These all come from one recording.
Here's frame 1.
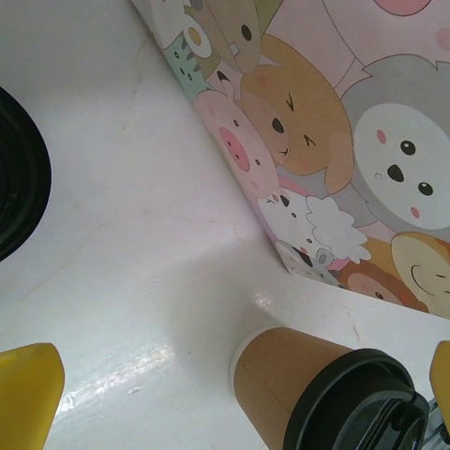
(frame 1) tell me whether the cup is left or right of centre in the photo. right
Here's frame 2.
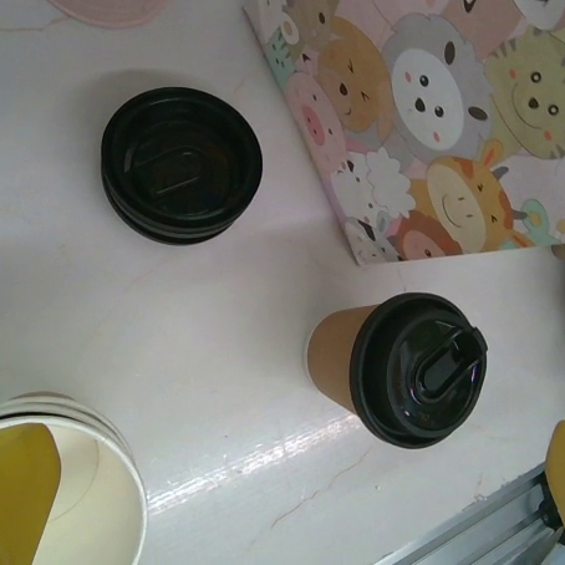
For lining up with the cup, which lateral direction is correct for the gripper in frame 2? left
